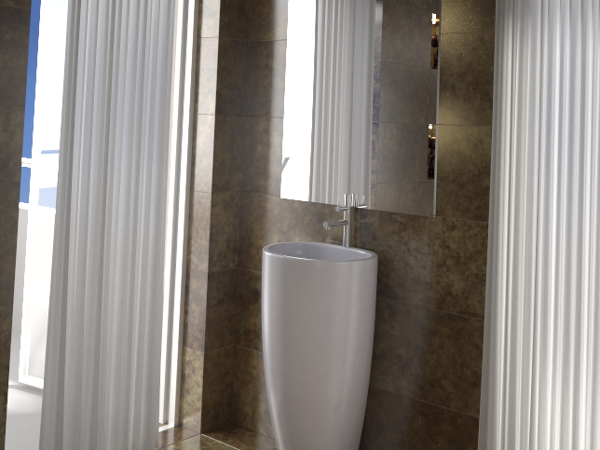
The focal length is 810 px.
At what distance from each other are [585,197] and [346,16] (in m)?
1.22

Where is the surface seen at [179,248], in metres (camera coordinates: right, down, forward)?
(-0.56, 0.10, 3.80)

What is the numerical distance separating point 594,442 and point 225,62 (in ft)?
6.83

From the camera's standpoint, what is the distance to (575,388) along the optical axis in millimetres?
2923

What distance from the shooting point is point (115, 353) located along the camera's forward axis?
10.9 ft

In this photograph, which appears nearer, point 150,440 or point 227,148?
point 150,440

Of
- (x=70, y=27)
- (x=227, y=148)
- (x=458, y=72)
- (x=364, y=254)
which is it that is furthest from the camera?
(x=227, y=148)

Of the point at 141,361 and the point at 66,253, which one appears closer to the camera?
the point at 66,253

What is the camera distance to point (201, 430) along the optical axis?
12.6ft

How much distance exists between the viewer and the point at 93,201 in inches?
122

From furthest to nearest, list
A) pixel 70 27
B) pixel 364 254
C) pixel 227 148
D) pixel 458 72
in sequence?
1. pixel 227 148
2. pixel 364 254
3. pixel 458 72
4. pixel 70 27

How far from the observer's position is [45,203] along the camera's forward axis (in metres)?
4.19

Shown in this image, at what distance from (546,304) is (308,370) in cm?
89

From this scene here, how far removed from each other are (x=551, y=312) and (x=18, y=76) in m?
2.07

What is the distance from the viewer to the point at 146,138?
3.31 meters

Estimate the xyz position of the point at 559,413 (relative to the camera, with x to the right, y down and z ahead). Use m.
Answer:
(0.89, 0.63, 3.01)

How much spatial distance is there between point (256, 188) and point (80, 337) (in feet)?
3.55

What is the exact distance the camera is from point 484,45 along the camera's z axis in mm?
3035

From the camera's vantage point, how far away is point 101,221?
3.16 meters

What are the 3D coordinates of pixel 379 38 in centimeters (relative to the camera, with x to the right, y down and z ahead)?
(34, -77, 330)

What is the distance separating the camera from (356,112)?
3.40 metres

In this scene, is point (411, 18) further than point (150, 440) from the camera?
No

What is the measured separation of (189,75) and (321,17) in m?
0.69
